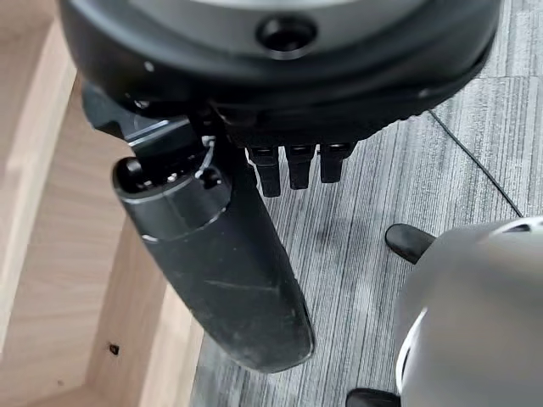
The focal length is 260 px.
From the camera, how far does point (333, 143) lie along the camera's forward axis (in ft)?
0.24

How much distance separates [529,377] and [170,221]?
0.19m

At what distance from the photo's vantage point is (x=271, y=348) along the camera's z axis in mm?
96

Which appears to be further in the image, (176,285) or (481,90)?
(481,90)

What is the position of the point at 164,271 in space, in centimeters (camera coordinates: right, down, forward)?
(-2.9, 1.7, 7.1)

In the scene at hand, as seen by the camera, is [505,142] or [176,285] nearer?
[176,285]

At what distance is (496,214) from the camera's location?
0.49 m

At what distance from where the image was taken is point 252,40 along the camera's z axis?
4.2 cm

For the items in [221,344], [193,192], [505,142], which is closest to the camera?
[193,192]

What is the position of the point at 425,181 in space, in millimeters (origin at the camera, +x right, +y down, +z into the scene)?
(323, -62, 538)

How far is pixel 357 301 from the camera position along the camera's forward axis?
0.55 metres

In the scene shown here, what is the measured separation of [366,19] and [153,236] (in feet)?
0.20

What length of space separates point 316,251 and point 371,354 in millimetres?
233

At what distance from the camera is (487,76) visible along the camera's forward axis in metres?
0.53

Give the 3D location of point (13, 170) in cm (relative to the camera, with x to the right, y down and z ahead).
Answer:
(-29.1, -4.7, 28.9)

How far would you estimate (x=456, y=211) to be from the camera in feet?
1.67

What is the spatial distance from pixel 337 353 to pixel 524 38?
0.76m

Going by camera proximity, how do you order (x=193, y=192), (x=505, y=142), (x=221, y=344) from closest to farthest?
(x=193, y=192)
(x=221, y=344)
(x=505, y=142)

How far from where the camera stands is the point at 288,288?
0.289ft

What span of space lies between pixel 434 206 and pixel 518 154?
17.5 centimetres

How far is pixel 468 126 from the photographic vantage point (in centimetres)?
52.6

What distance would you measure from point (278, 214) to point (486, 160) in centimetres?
44.3

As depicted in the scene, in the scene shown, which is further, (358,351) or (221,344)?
(358,351)
